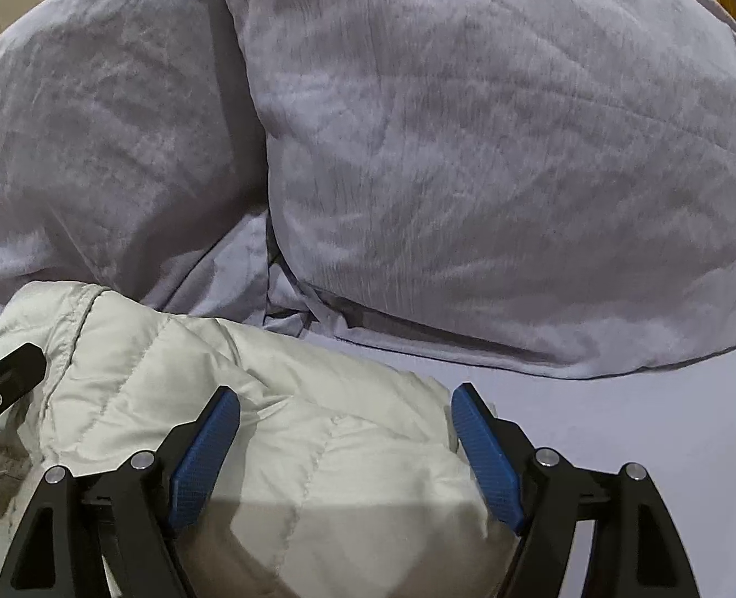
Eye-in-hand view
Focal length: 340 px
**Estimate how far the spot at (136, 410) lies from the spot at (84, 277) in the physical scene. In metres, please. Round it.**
approx 0.18 metres

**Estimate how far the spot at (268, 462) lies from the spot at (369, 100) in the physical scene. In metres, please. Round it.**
approx 0.15 metres

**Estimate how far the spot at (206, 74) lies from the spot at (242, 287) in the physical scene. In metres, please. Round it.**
approx 0.15 metres

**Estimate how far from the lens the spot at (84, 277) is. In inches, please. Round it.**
About 8 inches from the camera.

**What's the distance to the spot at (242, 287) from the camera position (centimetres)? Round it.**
That's 23 centimetres.

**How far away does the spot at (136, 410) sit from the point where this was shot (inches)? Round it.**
Somewhere near 4 inches.

